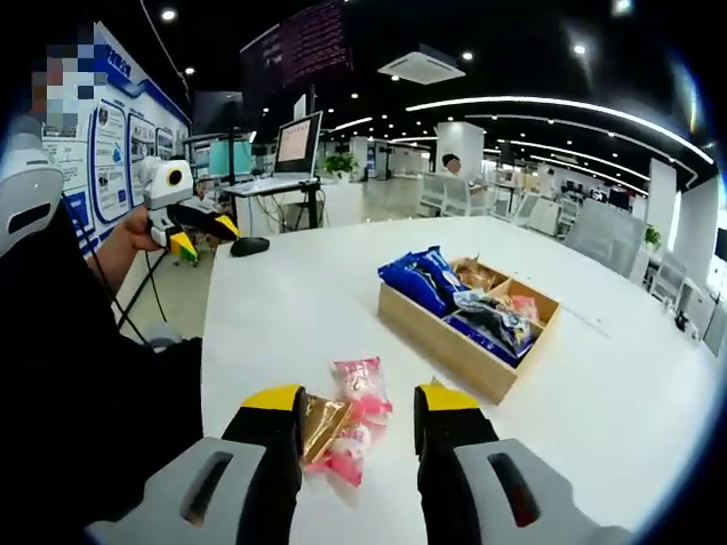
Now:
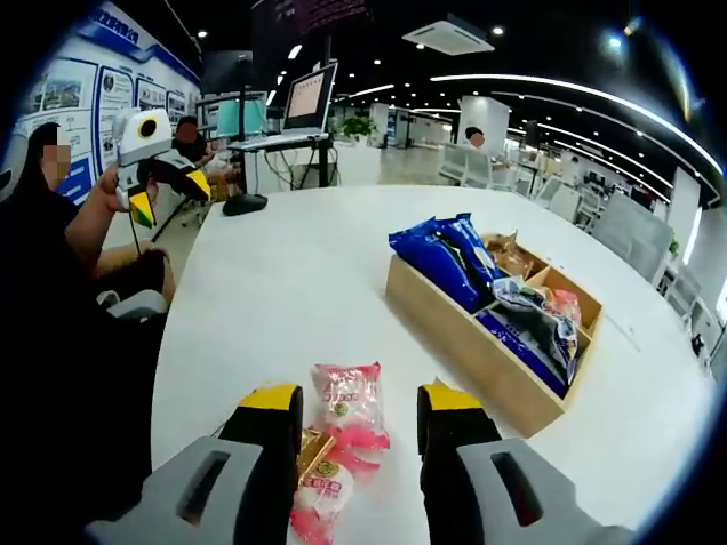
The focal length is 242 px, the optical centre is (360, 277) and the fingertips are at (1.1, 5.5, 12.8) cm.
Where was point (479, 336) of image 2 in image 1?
[449, 333]
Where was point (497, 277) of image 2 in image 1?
[460, 290]
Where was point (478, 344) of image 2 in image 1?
[448, 339]
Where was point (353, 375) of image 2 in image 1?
[362, 365]
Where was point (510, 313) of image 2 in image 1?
[469, 315]
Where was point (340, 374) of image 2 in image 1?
[351, 365]
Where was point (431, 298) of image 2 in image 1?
[412, 312]
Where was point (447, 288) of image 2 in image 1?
[424, 303]
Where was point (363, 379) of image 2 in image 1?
[368, 367]
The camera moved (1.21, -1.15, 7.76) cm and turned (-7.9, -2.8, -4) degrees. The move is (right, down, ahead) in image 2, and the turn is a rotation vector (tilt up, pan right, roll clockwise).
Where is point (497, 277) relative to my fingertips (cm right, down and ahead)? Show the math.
Match in image 1: (460, 290)
Lens distortion: too large to triangulate
Depth ≈ 21.4 cm
Right of the camera ≈ 13.8 cm
Down from the camera ≈ -0.1 cm
From the fingertips = (right, down, depth) - fingertips = (13.8, -0.1, 21.4) - (1.1, 5.5, 12.8) = (12.7, -5.6, 8.6) cm
Is that point where the fingertips would close? no
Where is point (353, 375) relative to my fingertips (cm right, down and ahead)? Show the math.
Match in image 1: (362, 365)
Lens distortion: small
With the camera's turn undone = (362, 365) rotated by (7.9, 2.8, 4) degrees = (369, 329)
Parallax in y = 329 - 375 = -46 px
Pixels from centre = 329 - 277 = 52 px
Depth = (focal length * move down - pixels from centre * move ahead) / parallax = (242 * (-1.15) - 52 * 7.76) / (-46) = (-278.3 - 403.52) / (-46) = -681.82 / (-46) = 14.8 cm
Right of the camera ≈ -0.4 cm
Down from the camera ≈ 6.4 cm
From the fingertips = (right, down, depth) - fingertips = (-0.4, 6.4, 14.8) - (1.1, 5.5, 12.8) = (-1.5, 0.9, 2.0) cm
Is that point where the fingertips would close? no
